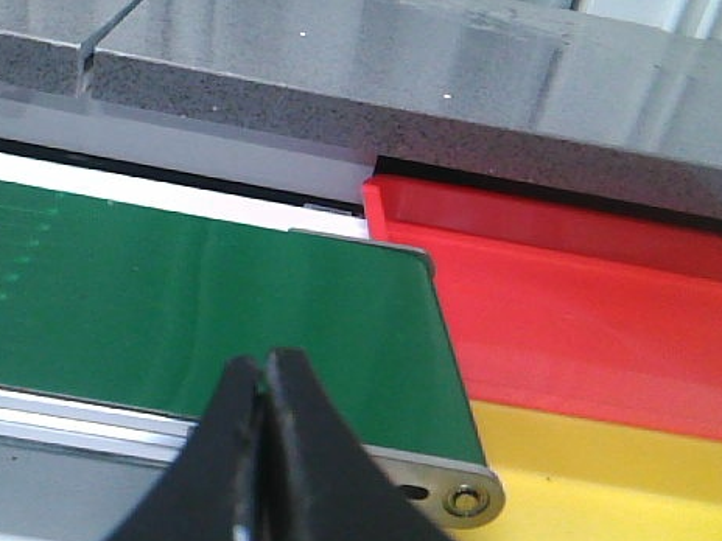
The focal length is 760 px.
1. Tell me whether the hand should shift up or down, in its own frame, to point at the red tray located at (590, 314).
down
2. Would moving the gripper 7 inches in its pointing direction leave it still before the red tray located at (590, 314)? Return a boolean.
true
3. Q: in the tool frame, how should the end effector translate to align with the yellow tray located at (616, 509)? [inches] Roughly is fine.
right by 6, down by 7
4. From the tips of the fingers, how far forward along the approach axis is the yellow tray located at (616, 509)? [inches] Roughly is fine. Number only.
7
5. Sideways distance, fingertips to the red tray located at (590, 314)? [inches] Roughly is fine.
right by 8
